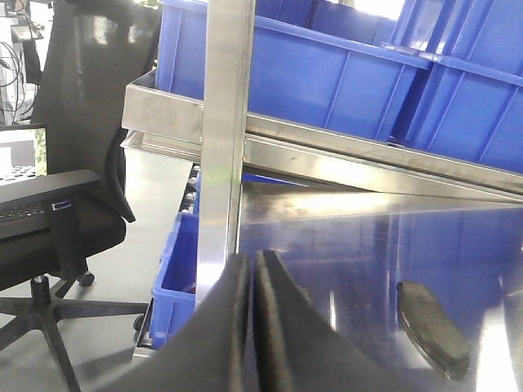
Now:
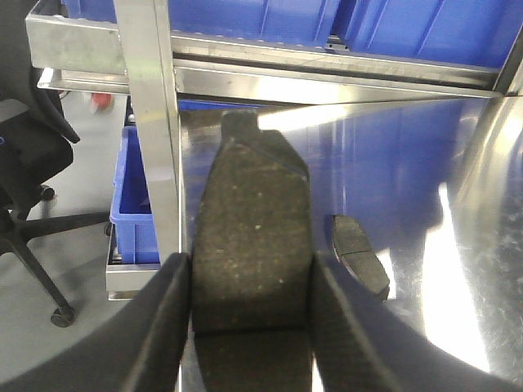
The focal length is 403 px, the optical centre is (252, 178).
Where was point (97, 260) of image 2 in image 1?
[120, 355]
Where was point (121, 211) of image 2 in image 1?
[163, 286]
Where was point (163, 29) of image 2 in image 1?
[241, 104]
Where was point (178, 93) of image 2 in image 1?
[244, 163]
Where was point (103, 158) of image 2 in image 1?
[147, 252]
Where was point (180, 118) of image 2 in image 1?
[242, 187]
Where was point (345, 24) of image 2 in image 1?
[405, 128]
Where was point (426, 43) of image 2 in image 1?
[486, 153]
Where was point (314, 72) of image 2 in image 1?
[374, 162]
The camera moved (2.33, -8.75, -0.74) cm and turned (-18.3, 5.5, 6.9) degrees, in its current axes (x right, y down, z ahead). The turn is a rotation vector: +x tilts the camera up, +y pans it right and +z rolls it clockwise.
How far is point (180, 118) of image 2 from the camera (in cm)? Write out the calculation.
Match in image 1: (242, 187)
Lens distortion: small
Without the rotation = (242, 187) rotated by (18.3, -5.5, -6.9) degrees = (195, 58)
Shift in y = 58 - 118 = -60 px
Pixels from centre = 58 - 178 = -120 px
Depth = (focal length · move down - pixels from centre · move ahead) / shift = (403 · (-8.75) - (-120) · (-0.74)) / (-60) = (-3526.25 - 88.8) / (-60) = -3615.05 / (-60) = 60.3 cm
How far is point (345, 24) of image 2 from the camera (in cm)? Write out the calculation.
Match in image 1: (405, 128)
Lens distortion: small
Without the rotation = (405, 128) rotated by (18.3, -5.5, -6.9) degrees = (360, -27)
Shift in y = -27 - 24 = -51 px
Pixels from centre = -27 - 178 = -205 px
Depth = (focal length · move down - pixels from centre · move ahead) / shift = (403 · (-8.75) - (-205) · (-0.74)) / (-51) = (-3526.25 - 151.7) / (-51) = -3677.95 / (-51) = 72.1 cm
